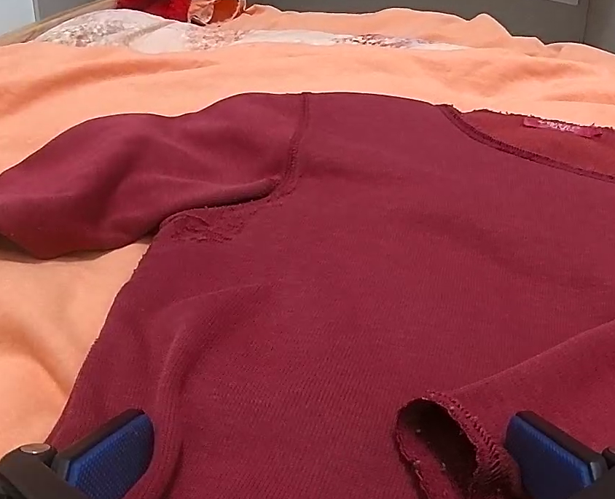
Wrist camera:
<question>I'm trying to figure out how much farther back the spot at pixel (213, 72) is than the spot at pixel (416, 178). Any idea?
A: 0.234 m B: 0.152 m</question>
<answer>B</answer>
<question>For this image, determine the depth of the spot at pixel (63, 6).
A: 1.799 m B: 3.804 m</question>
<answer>A</answer>
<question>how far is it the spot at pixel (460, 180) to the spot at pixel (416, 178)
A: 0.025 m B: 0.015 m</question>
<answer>A</answer>
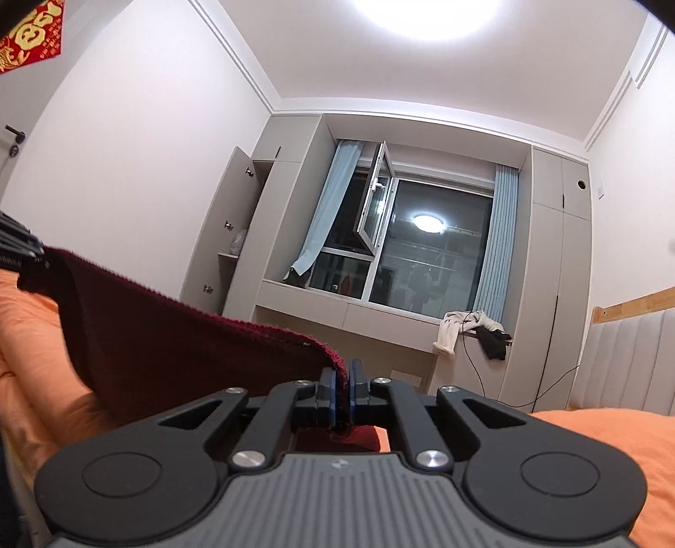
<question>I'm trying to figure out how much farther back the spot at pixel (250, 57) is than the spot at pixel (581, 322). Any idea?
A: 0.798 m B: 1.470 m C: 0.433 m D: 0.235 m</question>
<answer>C</answer>
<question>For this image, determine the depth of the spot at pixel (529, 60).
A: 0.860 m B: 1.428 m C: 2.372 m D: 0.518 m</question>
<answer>B</answer>
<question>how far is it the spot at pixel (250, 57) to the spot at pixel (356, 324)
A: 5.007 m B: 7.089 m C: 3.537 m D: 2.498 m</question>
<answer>D</answer>
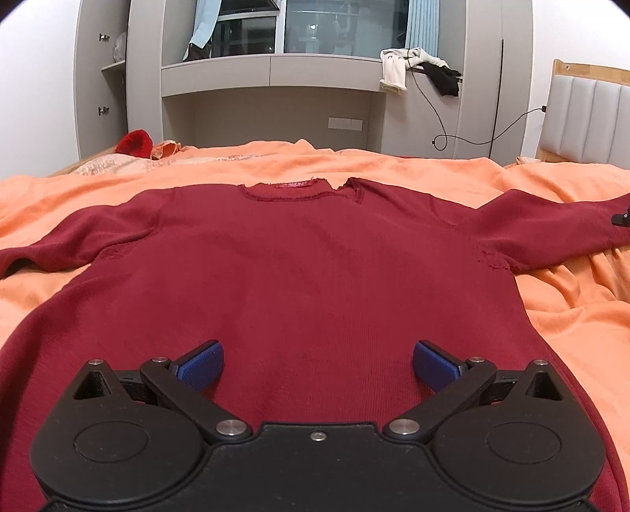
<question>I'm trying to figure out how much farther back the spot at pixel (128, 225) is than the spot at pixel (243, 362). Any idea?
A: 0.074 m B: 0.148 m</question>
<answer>B</answer>
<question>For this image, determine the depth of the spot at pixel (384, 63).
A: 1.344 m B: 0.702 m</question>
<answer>A</answer>
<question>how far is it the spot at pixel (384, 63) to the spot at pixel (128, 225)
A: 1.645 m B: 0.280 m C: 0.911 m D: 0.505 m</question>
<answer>A</answer>
